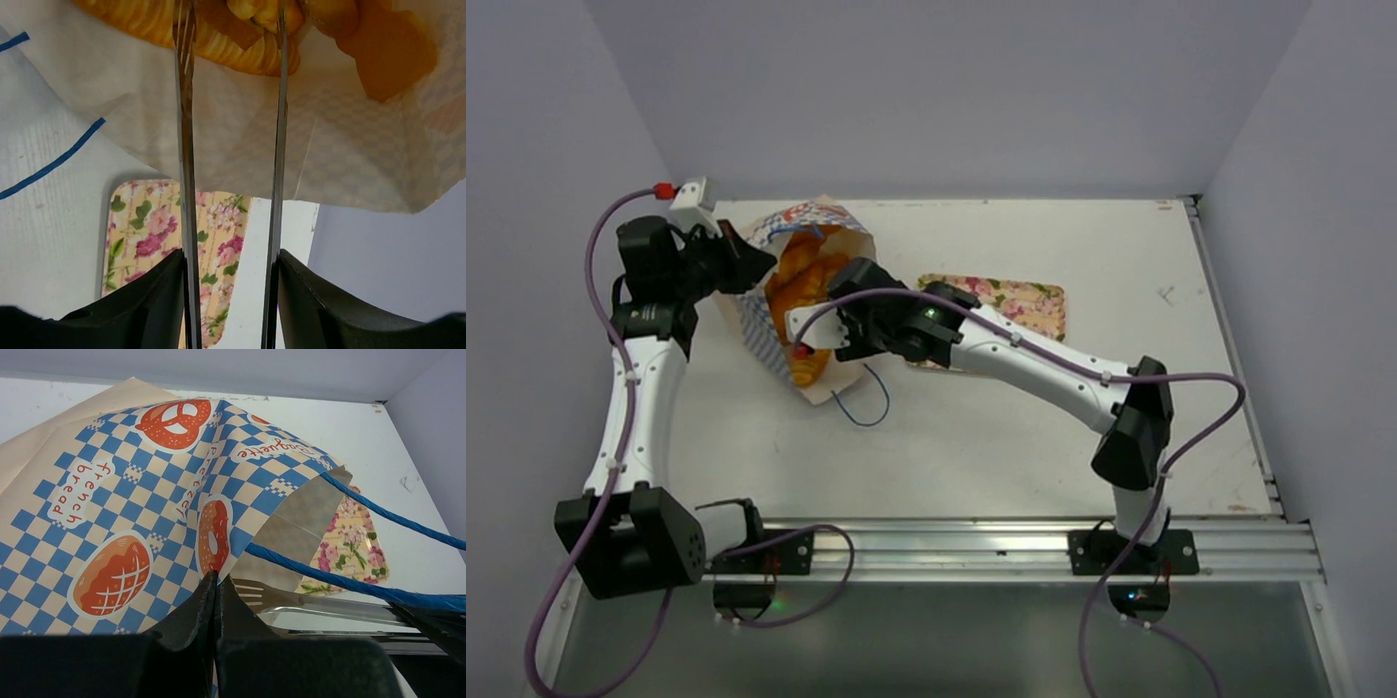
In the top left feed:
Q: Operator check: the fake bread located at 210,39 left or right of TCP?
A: left
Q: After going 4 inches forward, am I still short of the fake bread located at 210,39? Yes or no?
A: yes
